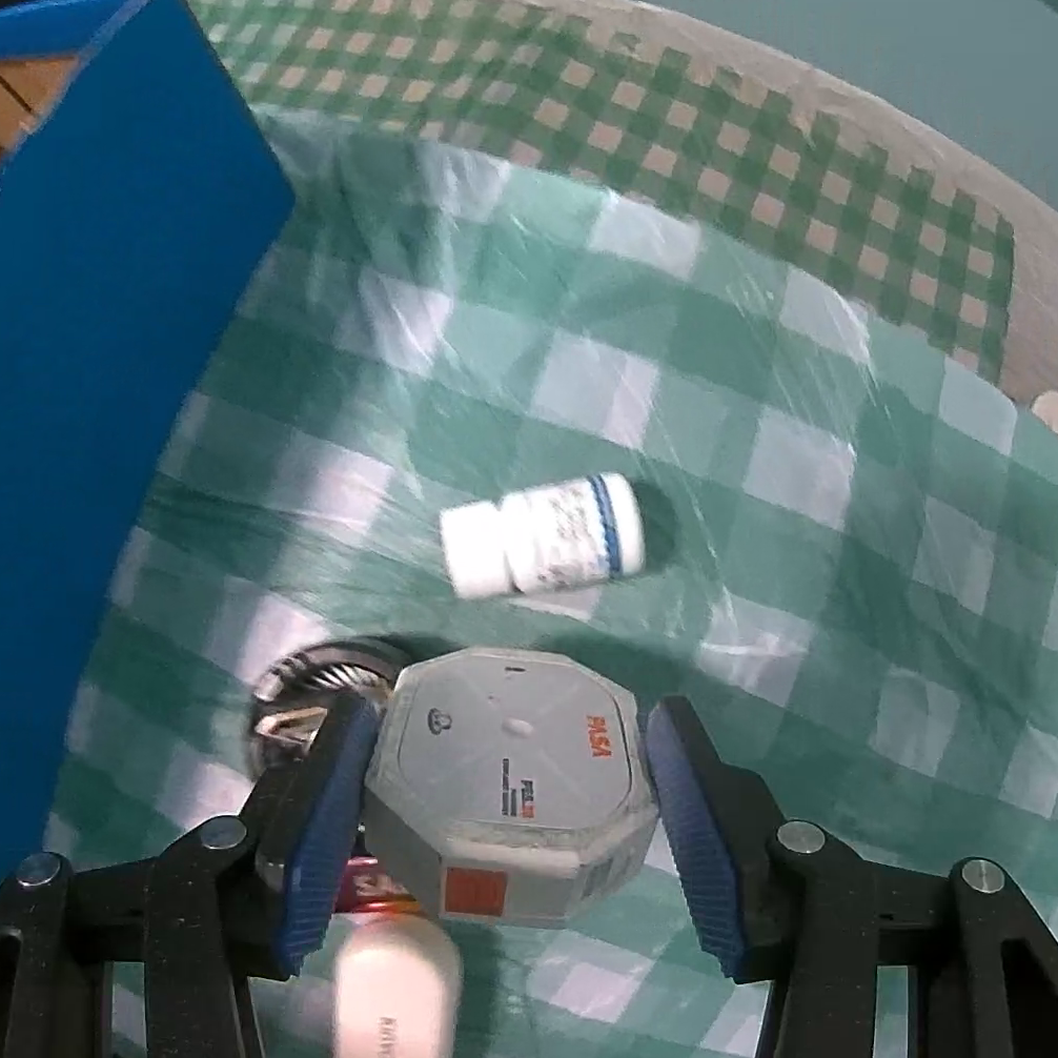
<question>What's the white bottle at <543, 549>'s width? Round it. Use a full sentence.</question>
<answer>To fit around the white bottle at <543, 549>, the fingers should spread 1 inch.</answer>
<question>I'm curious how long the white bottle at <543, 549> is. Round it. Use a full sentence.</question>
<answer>The span of the white bottle at <543, 549> along its longest direction is 2 inches.</answer>
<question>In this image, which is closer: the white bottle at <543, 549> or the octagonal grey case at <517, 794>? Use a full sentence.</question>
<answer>Depth-wise, of the white bottle at <543, 549> and the octagonal grey case at <517, 794>, the nearer is the octagonal grey case.</answer>
